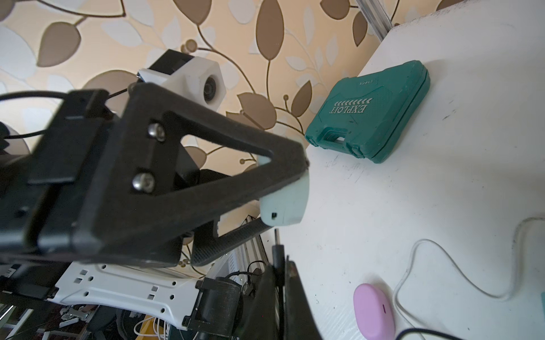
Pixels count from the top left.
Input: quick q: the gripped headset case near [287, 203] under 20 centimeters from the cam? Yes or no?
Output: yes
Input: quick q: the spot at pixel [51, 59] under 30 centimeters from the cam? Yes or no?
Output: no
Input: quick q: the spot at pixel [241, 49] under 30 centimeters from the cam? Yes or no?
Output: no
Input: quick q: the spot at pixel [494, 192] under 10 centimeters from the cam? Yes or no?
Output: no
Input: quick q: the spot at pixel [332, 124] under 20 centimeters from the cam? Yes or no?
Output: no
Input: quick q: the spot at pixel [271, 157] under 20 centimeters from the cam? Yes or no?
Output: yes
